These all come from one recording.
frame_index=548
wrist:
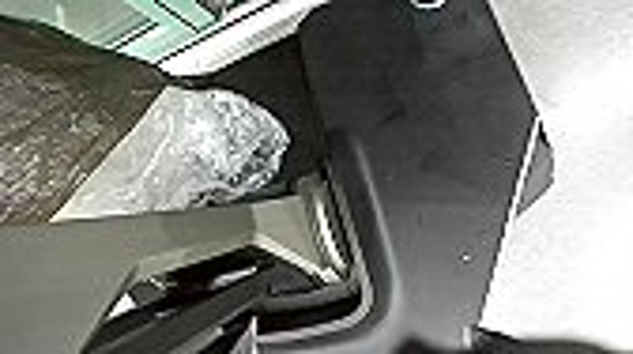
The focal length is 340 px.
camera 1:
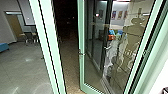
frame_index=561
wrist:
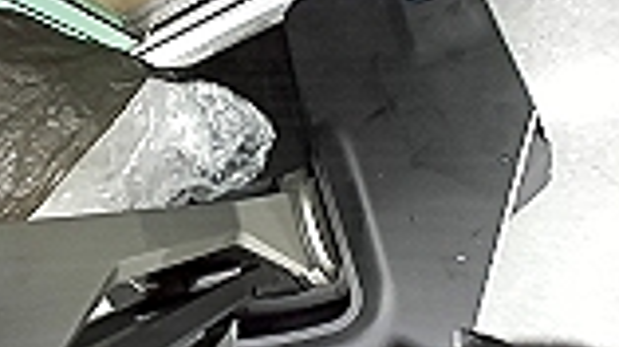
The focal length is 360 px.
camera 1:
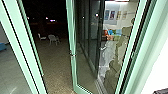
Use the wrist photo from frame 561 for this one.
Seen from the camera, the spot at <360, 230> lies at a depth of 381 mm.
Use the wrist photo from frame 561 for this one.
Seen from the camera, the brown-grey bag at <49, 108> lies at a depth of 252 mm.
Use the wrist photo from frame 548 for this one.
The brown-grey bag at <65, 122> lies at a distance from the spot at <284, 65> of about 287 mm.
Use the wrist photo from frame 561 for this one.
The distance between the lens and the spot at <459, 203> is 360 mm.
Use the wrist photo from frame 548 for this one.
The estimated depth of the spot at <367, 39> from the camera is 422 mm.
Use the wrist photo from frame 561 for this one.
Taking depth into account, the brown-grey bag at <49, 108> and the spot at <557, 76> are 704 mm apart.
